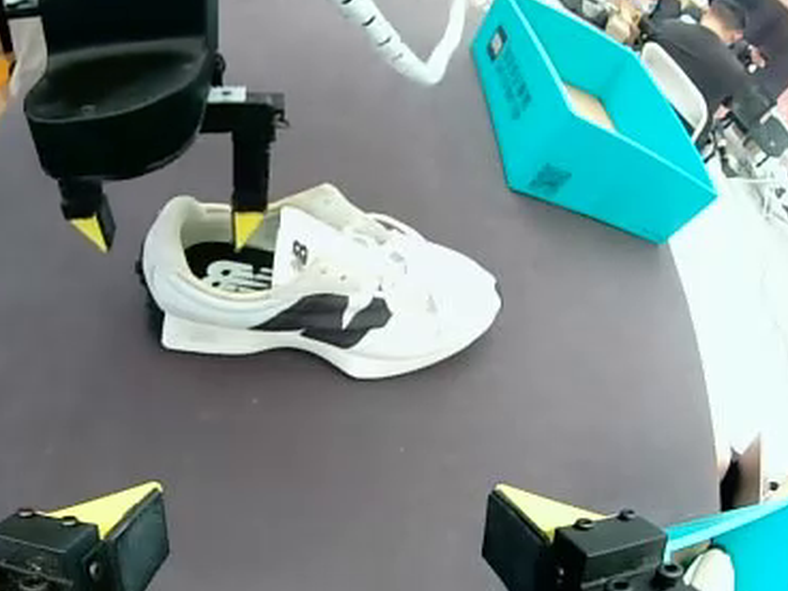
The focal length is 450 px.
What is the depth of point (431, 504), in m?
0.34
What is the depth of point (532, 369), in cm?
40.9
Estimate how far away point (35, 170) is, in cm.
38.2
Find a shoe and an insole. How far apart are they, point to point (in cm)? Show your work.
Shoe: pixel (337, 283), depth ≈ 29.3 cm
Insole: pixel (223, 268), depth ≈ 33.4 cm
Offset across the image ≈ 8.7 cm
Depth offset = 33.4 - 29.3 = 4.1 cm
Total distance = sqrt(offset across the image^2 + depth offset^2) = sqrt(8.7^2 + 4.1^2) = 9.6 cm
